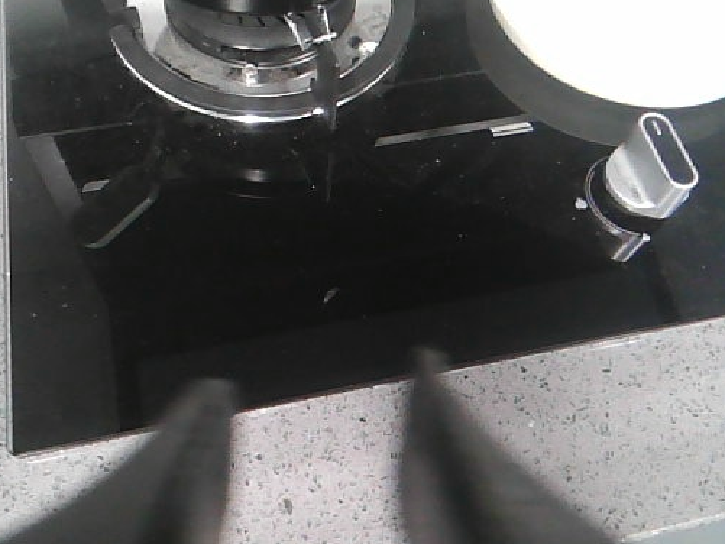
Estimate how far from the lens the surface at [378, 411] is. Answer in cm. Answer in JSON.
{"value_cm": 31.7}
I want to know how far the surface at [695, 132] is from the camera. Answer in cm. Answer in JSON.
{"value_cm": 40.3}
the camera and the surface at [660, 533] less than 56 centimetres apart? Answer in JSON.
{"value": true}
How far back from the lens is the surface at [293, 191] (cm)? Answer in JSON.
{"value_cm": 36.5}
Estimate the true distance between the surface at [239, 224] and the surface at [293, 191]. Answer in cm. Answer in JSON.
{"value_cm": 3.3}
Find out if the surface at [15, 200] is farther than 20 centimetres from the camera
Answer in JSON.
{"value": true}
